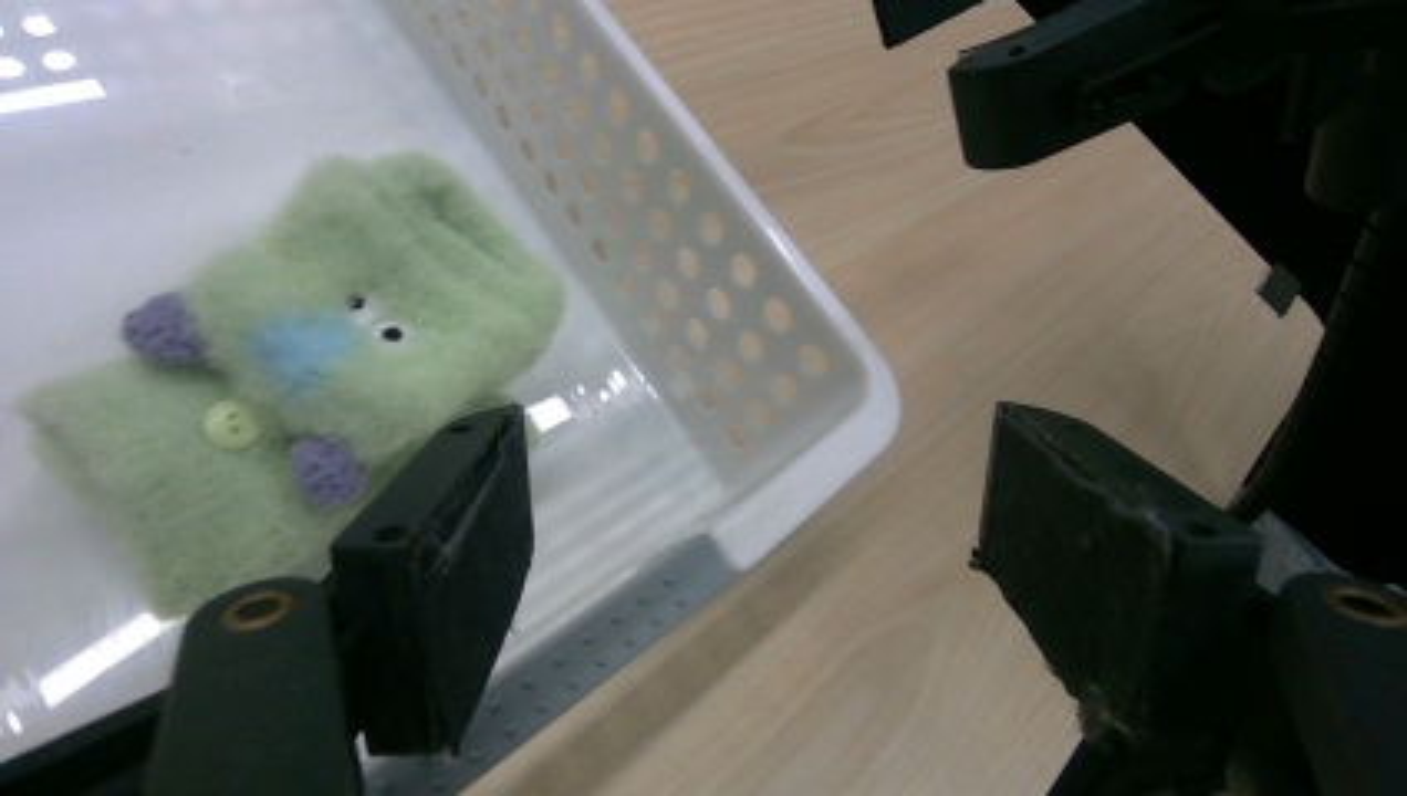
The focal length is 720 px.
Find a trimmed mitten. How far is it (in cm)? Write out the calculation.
Location: (350, 330)
Opposite edges: (113, 525), (495, 222)
Size in the image = √((495 − 113)² + (525 − 222)²) = 488 px
Physical size ≈ 10.7 cm
Distance = focal length × physical size / size in the image = 720 × 10.7 / 488 = 15.8 cm
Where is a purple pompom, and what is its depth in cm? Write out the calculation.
Location: (330, 472)
Opposite edges: (330, 442), (330, 505)
Size in the image = 505 − 442 = 63 px
Physical size ≈ 1.4 cm
Distance = focal length × physical size / size in the image = 720 × 1.4 / 63 = 16.0 cm
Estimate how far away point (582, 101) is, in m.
0.21
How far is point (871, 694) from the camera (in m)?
0.22
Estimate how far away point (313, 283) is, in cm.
16.7
